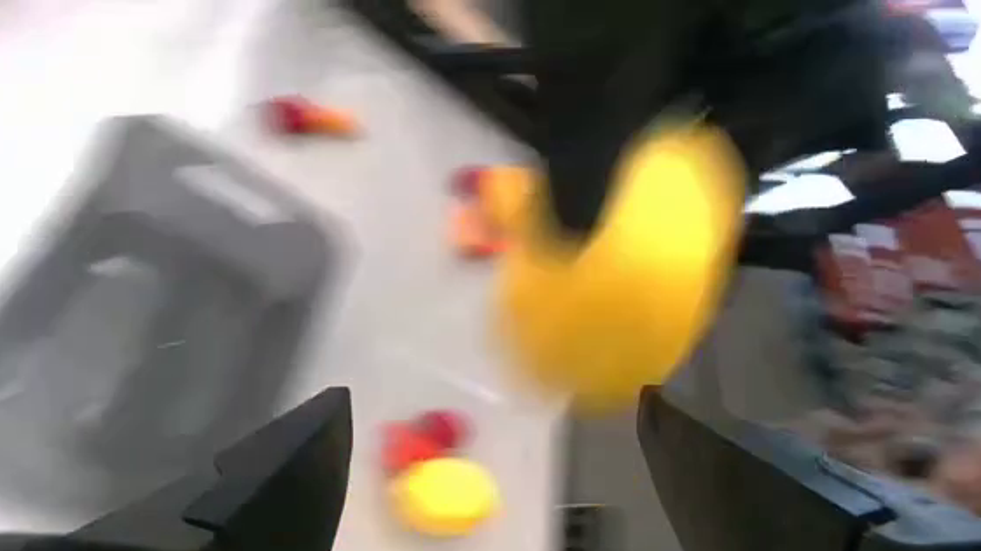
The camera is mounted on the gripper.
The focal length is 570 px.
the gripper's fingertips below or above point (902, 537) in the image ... above
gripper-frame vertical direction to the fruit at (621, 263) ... up
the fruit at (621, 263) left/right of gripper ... right
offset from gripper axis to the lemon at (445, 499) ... left by 0.3 in, then down by 7.0 in
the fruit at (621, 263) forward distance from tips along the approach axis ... 1.0 in
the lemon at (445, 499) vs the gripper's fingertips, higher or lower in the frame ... lower
